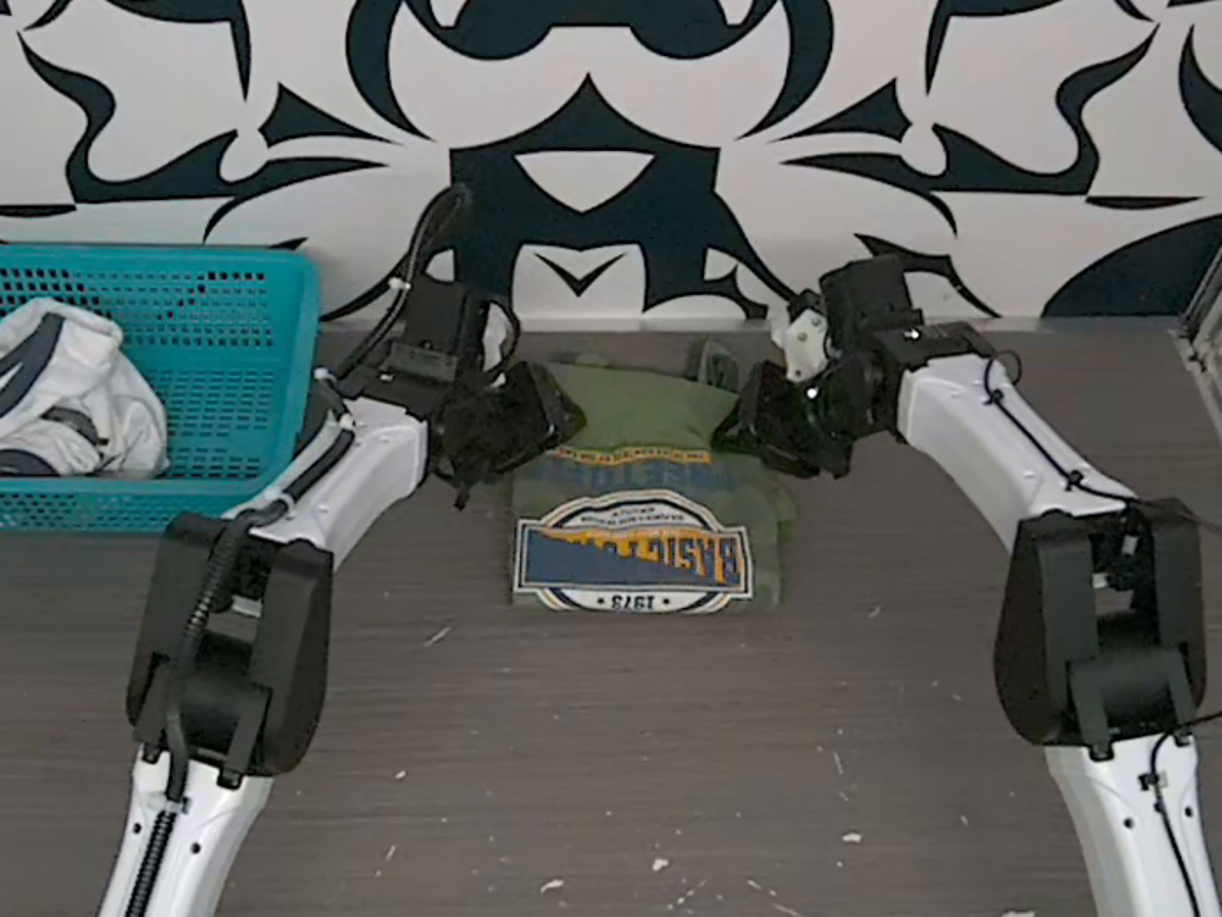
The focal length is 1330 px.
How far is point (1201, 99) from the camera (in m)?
1.102
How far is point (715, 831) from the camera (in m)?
0.929
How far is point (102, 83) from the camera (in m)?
1.088
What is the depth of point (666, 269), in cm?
123.3
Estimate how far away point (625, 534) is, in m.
1.044
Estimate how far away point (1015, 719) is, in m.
0.742
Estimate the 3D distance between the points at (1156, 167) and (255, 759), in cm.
92.1
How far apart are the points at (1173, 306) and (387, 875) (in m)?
0.917
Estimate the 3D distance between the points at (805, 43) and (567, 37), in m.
0.190
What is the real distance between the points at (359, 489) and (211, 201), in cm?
47.1
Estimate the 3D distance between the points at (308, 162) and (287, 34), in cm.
12.6
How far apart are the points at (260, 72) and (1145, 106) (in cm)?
73.2
